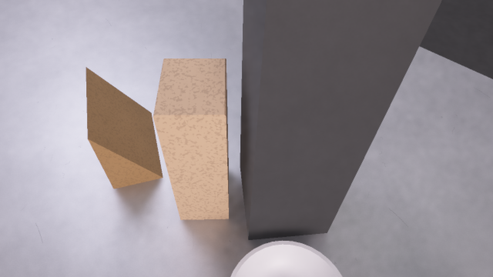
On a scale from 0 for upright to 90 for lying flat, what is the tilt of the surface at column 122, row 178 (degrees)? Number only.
0
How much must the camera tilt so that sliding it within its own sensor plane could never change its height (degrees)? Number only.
39
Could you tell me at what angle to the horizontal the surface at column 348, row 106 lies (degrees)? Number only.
90
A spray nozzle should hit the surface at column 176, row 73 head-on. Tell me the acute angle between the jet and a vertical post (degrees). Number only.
0
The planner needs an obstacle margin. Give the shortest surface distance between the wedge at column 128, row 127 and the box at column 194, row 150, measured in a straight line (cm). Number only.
2.0
